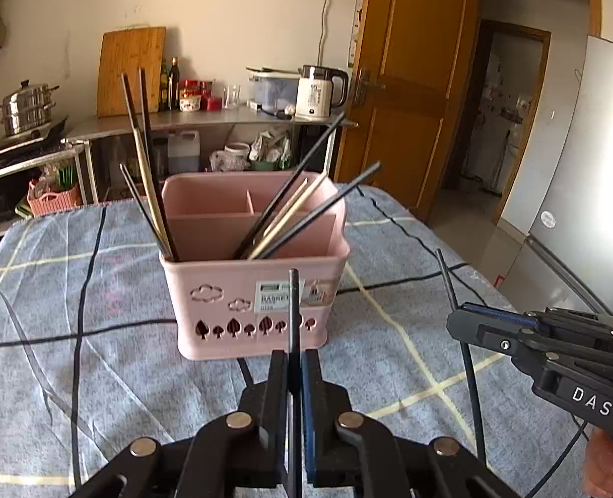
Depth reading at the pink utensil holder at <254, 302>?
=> Depth: 9.4 inches.
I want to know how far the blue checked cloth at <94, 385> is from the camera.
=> It's roughly 8.1 inches from the lens.
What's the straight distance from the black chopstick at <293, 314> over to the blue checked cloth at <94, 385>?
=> Roughly 8.3 inches.
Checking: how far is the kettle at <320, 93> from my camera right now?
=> Close to 44.8 inches.
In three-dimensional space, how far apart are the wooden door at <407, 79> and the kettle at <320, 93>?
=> Just about 21.8 inches.
